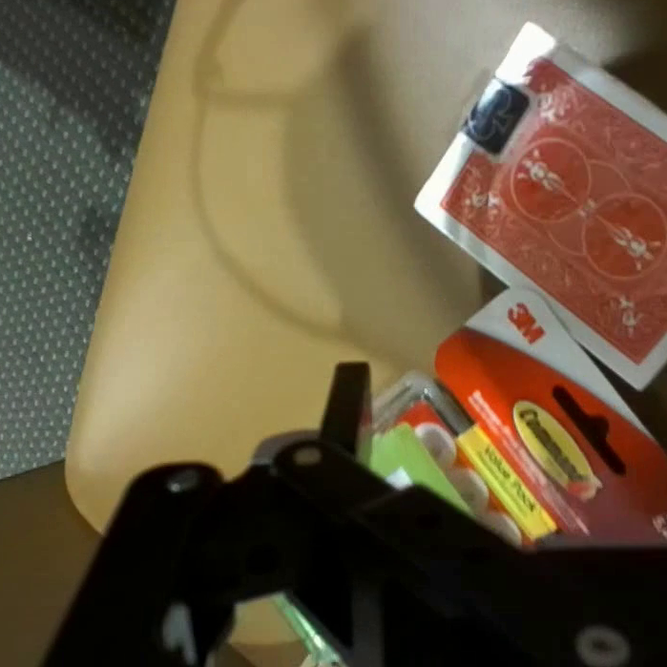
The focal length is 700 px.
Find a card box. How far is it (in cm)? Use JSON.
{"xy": [602, 204], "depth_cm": 20.8}
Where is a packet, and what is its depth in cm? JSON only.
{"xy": [574, 438], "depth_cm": 21.9}
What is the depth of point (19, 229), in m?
1.173
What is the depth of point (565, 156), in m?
0.211
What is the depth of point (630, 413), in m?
0.215
